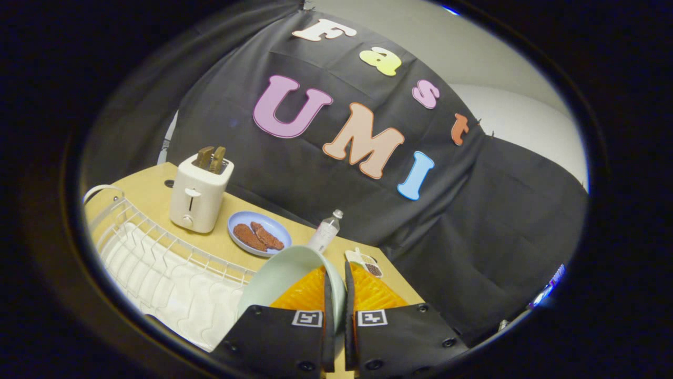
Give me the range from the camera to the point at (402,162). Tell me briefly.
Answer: The z-distance from the camera to the point at (402,162) is 0.930 m.
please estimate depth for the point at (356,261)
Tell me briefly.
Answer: The camera is separated from the point at (356,261) by 0.633 m.
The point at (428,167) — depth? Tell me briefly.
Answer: Measured from the camera, the point at (428,167) is 0.996 m away.
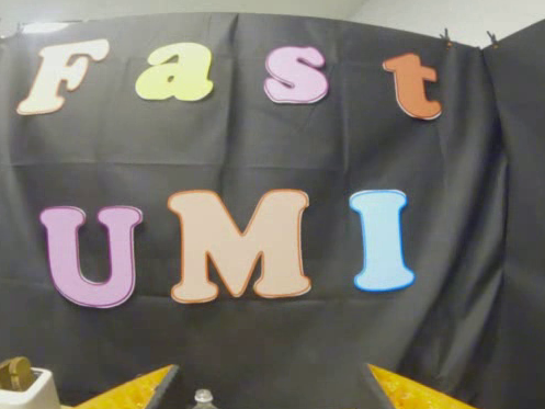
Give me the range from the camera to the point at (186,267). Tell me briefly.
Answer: The z-distance from the camera to the point at (186,267) is 0.919 m.
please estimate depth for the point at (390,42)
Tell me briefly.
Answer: The camera is separated from the point at (390,42) by 1.257 m.
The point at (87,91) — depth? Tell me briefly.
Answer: Measured from the camera, the point at (87,91) is 1.052 m away.
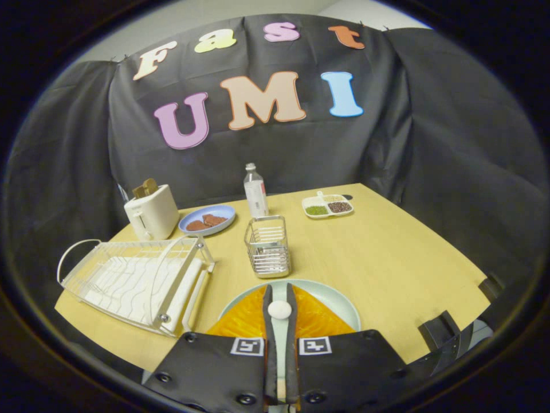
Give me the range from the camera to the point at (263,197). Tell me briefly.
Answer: The z-distance from the camera to the point at (263,197) is 0.599 m.
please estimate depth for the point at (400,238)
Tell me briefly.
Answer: The camera is separated from the point at (400,238) by 0.410 m.
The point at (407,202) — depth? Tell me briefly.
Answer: Measured from the camera, the point at (407,202) is 0.908 m away.
